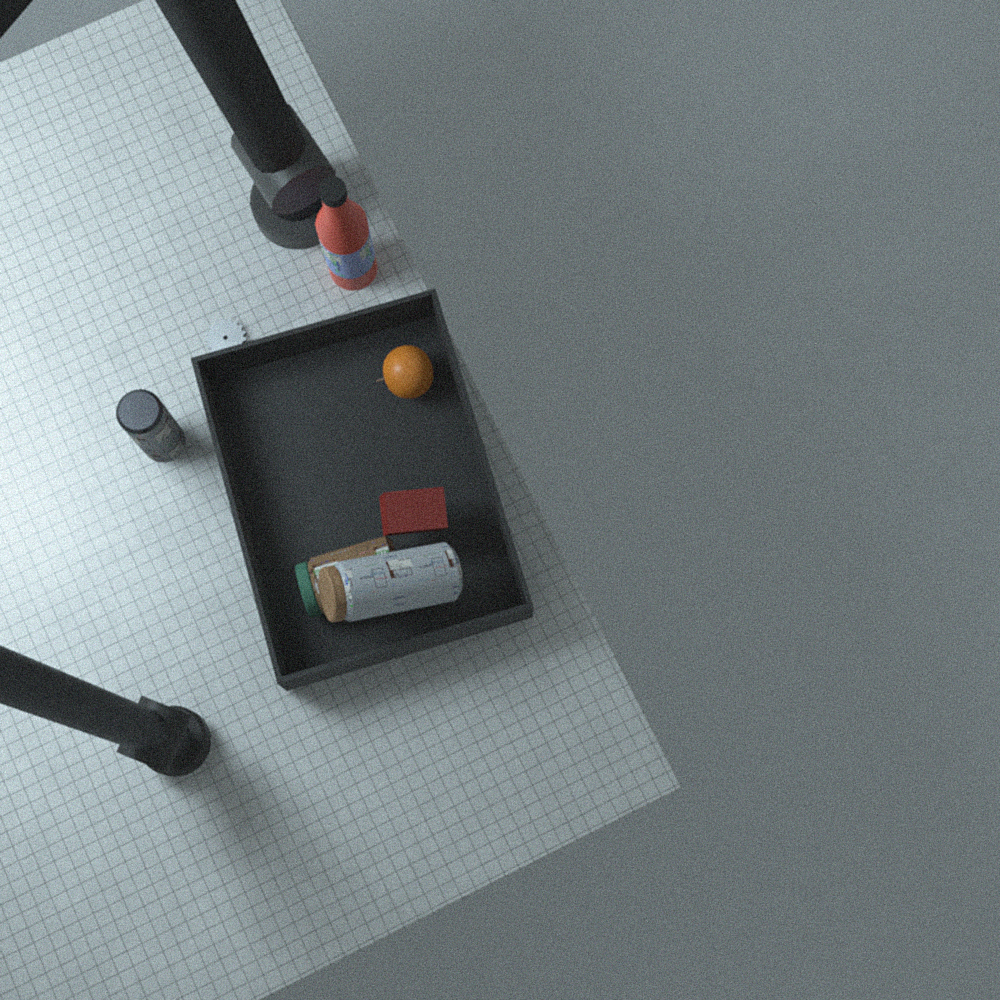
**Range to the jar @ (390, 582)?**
About 5.5 feet

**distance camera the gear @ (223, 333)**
About 6.2 feet

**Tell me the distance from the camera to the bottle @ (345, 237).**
About 5.8 feet

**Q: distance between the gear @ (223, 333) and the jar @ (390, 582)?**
About 1.4 feet

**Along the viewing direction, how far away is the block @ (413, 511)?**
About 5.7 feet

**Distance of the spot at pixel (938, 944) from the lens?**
About 8.1 feet

